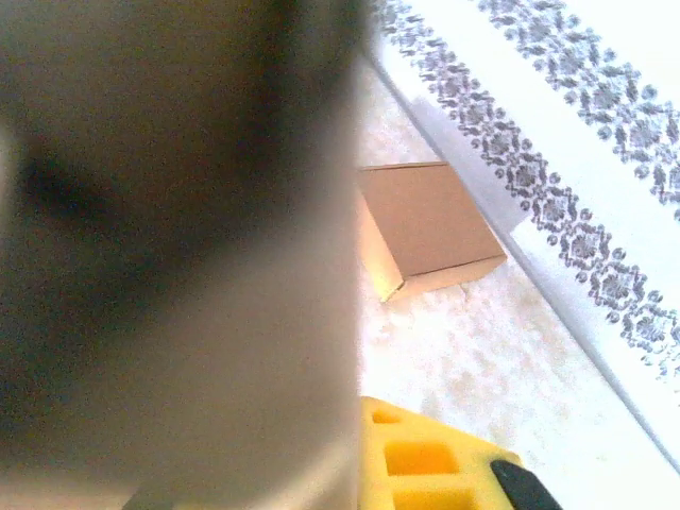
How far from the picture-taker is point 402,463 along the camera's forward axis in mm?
71

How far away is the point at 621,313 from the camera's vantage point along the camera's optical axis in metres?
0.503

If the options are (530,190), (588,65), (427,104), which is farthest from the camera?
(427,104)

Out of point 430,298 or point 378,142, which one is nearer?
point 430,298

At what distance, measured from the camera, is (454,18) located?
1.946 feet

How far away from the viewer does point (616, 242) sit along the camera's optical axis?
1.604 ft

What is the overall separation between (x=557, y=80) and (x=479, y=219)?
0.625 ft

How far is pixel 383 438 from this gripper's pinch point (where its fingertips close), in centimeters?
2.4

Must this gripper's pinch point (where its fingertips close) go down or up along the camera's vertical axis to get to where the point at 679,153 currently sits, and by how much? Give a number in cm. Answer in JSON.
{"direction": "up", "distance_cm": 14.3}

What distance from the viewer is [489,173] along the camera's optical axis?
609 mm

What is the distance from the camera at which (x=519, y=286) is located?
54.9 cm

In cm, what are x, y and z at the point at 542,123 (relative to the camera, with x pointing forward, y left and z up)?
(52.6, -25.6, 17.2)

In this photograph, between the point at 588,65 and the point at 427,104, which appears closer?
the point at 588,65

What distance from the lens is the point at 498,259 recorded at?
0.492 m

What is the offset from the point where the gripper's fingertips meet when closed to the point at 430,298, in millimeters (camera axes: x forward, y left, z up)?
(395, -105, -10)

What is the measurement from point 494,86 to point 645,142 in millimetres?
205

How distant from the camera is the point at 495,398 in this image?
445mm

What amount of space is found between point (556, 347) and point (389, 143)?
356 mm

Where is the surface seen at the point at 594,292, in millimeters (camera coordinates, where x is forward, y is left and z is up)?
(524, -322, -42)

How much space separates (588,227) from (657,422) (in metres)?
0.246

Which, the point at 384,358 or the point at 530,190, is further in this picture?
the point at 530,190

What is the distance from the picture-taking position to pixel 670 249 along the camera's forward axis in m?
0.446

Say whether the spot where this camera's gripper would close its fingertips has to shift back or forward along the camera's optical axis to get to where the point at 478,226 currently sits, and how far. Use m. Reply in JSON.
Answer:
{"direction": "forward", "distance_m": 0.410}

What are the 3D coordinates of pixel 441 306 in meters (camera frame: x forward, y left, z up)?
(0.487, -0.118, -0.055)

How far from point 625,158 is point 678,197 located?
0.217ft

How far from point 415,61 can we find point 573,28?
25.1cm

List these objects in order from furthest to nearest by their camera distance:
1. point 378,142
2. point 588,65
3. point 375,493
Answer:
point 378,142 > point 588,65 > point 375,493
